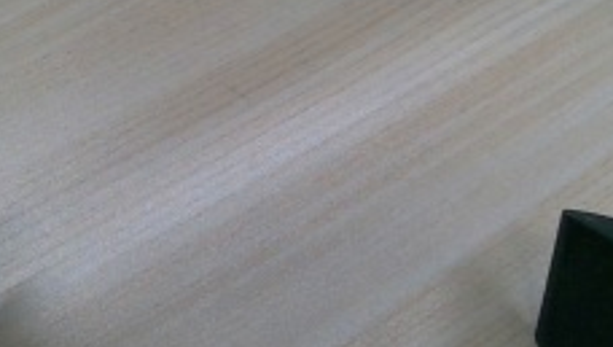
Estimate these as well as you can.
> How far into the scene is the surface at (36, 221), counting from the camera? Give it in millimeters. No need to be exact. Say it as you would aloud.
One hundred one millimetres
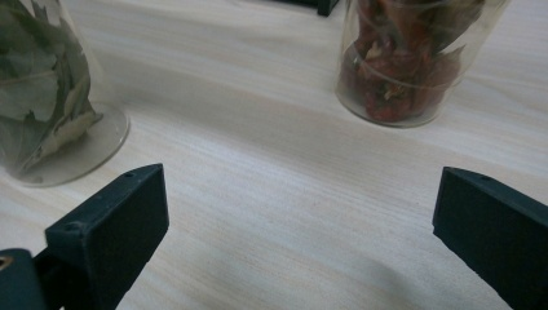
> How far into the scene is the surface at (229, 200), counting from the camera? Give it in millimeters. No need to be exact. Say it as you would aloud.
One hundred twenty-eight millimetres
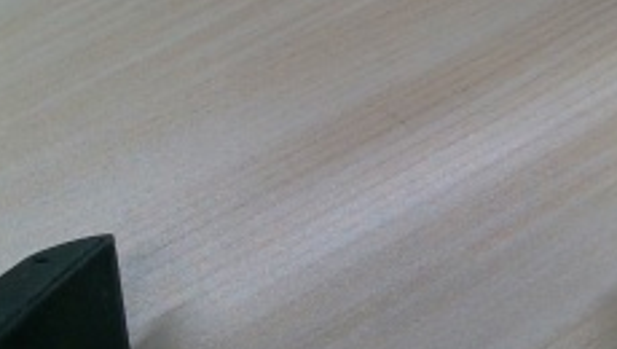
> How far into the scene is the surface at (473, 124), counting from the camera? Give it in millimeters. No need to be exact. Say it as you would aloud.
One hundred twenty millimetres
